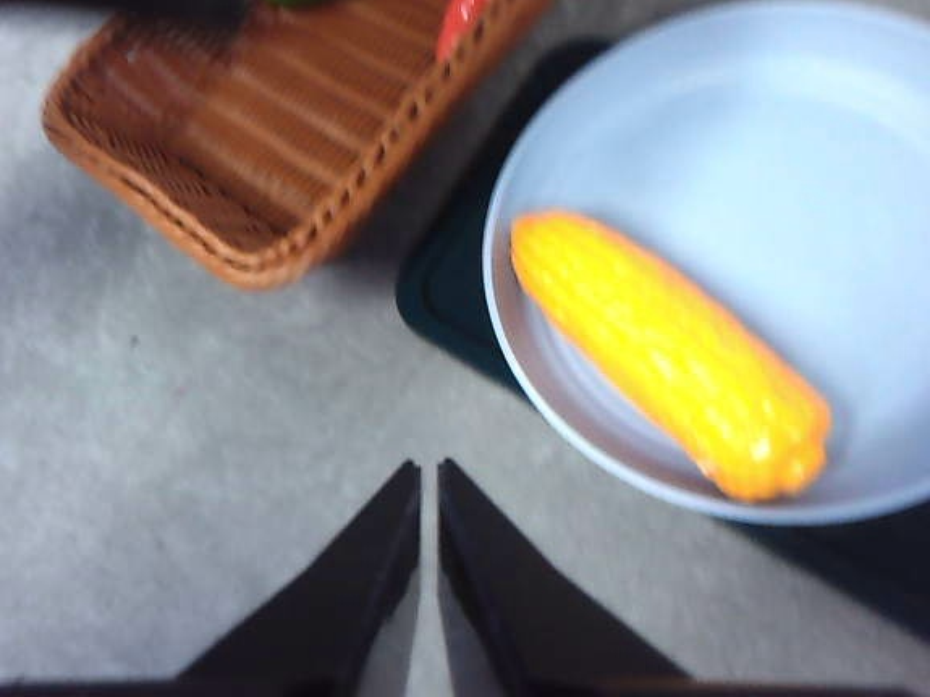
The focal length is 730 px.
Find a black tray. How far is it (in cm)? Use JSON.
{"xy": [877, 558], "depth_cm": 23.9}
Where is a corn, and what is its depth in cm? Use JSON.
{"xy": [741, 413], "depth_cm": 22.7}
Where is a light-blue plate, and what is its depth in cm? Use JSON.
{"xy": [748, 138], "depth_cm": 30.0}
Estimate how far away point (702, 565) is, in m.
0.26
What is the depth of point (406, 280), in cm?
32.3
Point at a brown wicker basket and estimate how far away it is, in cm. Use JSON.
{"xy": [253, 143], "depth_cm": 38.4}
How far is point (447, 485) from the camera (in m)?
0.11
